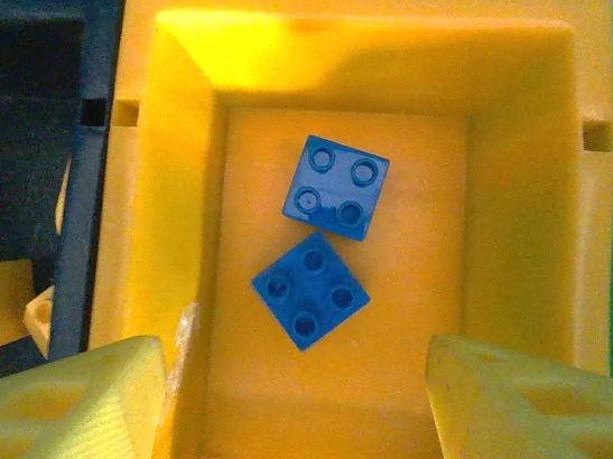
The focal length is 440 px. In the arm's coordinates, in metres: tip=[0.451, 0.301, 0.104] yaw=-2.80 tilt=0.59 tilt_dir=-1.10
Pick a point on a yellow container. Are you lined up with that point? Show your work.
Yellow container: at (482, 92)
Going straight down, the gripper lands at: (309, 315)
Offset right in the picture ≈ 0.057 m
Offset up in the picture ≈ 0.072 m
Picture right, in the arm's axes = (cos(yaw), sin(yaw)) = (cos(-2.80), sin(-2.80)) = (-0.942, -0.335)
Picture up, in the arm's axes = (-sin(yaw), cos(yaw)) = (0.335, -0.942)
Move = offset right × picture right + offset up × picture up = 0.057 × (-0.942, -0.335) + 0.072 × (0.335, -0.942) = (-0.030, -0.087) m
Target = tip + move = (0.451, 0.301) + (-0.030, -0.087) = (0.421, 0.214) m
Length of the move = √((-0.030)² + (-0.087)²) = 0.092 m
Lined up (within 0.02 m)? 0.092 ≥ 0.02, so no
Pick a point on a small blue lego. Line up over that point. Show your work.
Small blue lego: at (337, 181)
Going straight down, the gripper lands at: (309, 315)
Offset right in the picture ≈ 0.010 m
Offset up in the picture ≈ 0.047 m
Picture right, in the arm's axes = (cos(yaw), sin(yaw)) = (cos(-2.80), sin(-2.80)) = (-0.942, -0.335)
Picture up, in the arm's axes = (-sin(yaw), cos(yaw)) = (0.335, -0.942)
Move = offset right × picture right + offset up × picture up = 0.010 × (-0.942, -0.335) + 0.047 × (0.335, -0.942) = (0.006, -0.048) m
Target = tip + move = (0.451, 0.301) + (0.006, -0.048) = (0.457, 0.253) m
Length of the move = √(0.006² + (-0.048)²) = 0.048 m
Lined up already (within 0.02 m)? 0.048 ≥ 0.02, so no
